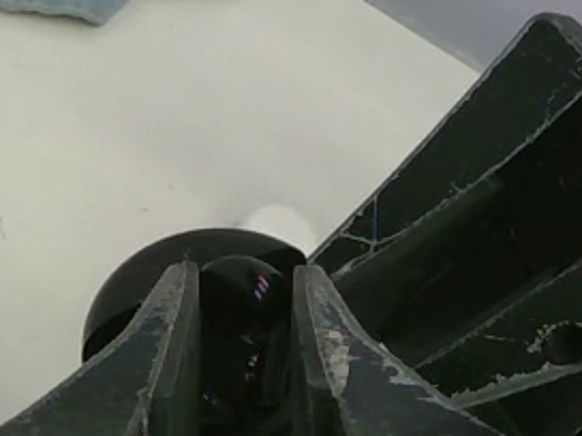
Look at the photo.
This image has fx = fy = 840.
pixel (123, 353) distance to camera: 10cm
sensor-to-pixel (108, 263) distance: 47cm
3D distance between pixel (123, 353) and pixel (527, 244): 12cm
